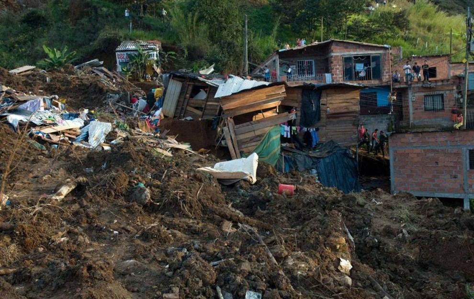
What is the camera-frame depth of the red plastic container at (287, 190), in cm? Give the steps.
Opposite edges: (277, 188), (294, 190)
Real size across the line of sight ≈ 32.9 cm
Size in the image = √((294 − 277)² + (190 − 188)²) = 17 px
Focal length ≈ 510 px
Depth = focal length × real size ÷ size in the image = 510 × 32.9 ÷ 17 = 987.0 cm
